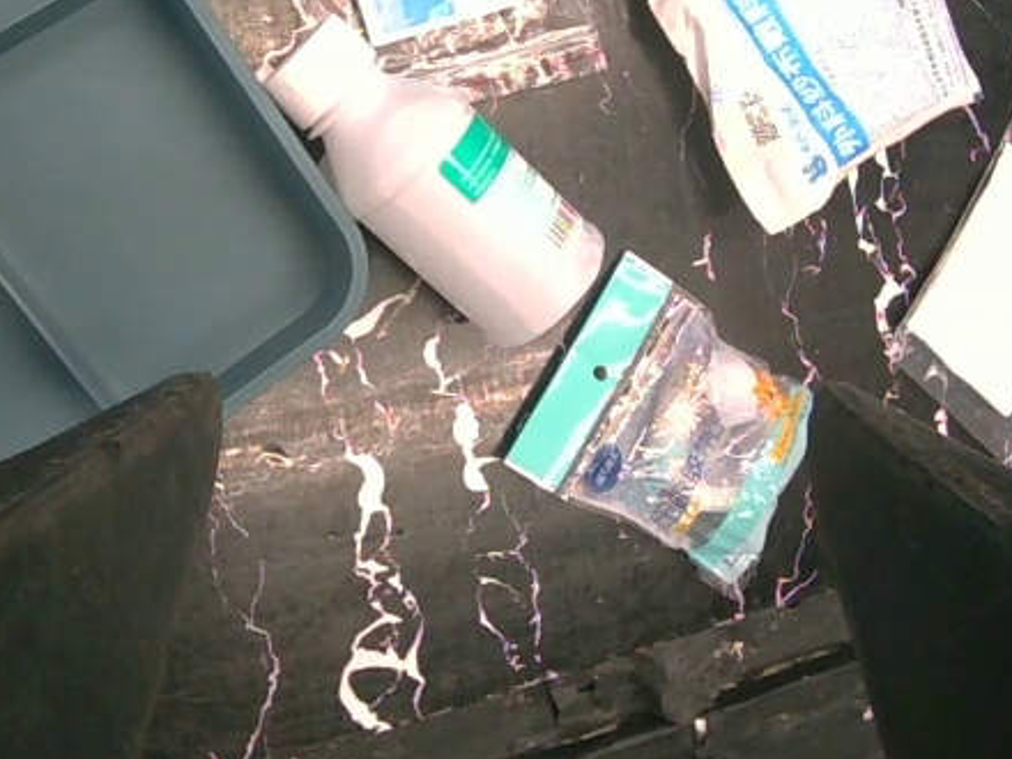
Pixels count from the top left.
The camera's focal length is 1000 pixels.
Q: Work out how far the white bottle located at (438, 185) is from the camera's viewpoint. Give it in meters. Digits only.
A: 0.258
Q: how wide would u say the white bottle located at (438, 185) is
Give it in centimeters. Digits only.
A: 4.1
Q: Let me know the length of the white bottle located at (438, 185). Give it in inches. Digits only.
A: 3.9
